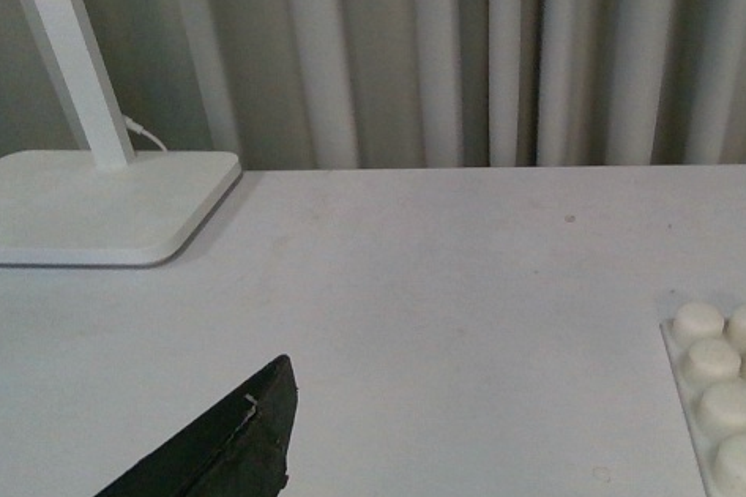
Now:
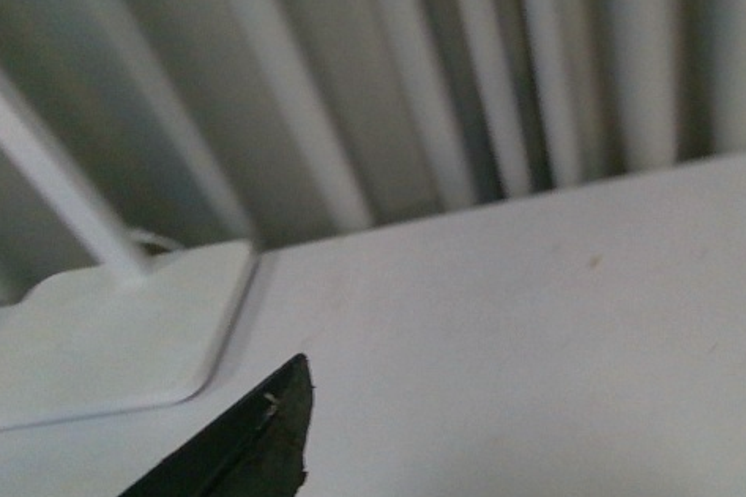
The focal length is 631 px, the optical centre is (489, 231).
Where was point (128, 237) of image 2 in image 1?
[121, 122]
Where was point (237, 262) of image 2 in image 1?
[224, 166]
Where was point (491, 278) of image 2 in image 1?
[470, 218]
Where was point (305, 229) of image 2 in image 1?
[289, 166]
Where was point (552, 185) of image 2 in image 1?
[534, 165]
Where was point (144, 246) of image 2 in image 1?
[131, 136]
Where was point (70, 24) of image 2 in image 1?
out of view
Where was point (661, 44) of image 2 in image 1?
[657, 48]
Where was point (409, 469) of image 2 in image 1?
[374, 343]
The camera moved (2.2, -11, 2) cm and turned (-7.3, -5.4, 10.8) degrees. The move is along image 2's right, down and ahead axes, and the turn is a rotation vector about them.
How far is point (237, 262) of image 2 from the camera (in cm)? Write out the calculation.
Match in image 1: (224, 166)
Lens distortion: small
Corrected for the turn = (224, 166) rotated by (7.3, 5.4, -10.8) degrees = (273, 132)
Disparity in y = 132 − 262 = -130 px
Pixels from centre = 132 − 231 = -99 px
Depth = (focal length × move down − pixels from centre × move ahead) / disparity = (631 × (-11) − (-99) × 2) / (-130) = (-6941 − (-198)) / (-130) = -6743 / (-130) = 51.9 cm
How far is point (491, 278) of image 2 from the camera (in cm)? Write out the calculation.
Match in image 1: (470, 218)
Lens distortion: small
Corrected for the turn = (470, 218) rotated by (7.3, 5.4, -10.8) degrees = (520, 135)
Disparity in y = 135 − 278 = -143 px
Pixels from centre = 135 − 231 = -96 px
Depth = (focal length × move down − pixels from centre × move ahead) / disparity = (631 × (-11) − (-96) × 2) / (-143) = (-6941 − (-192)) / (-143) = -6749 / (-143) = 47.2 cm
